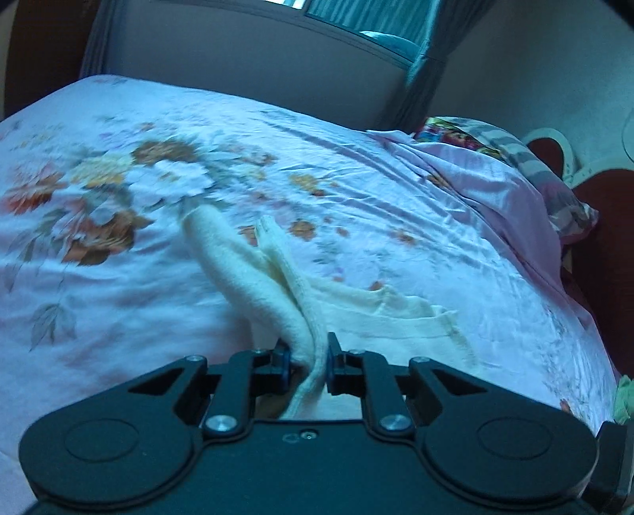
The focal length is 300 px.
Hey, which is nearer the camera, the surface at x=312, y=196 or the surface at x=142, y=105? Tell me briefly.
It looks like the surface at x=312, y=196 is nearer.

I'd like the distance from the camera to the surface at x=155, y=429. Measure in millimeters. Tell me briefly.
Close to 52 millimetres.

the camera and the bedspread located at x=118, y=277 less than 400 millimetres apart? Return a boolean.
True

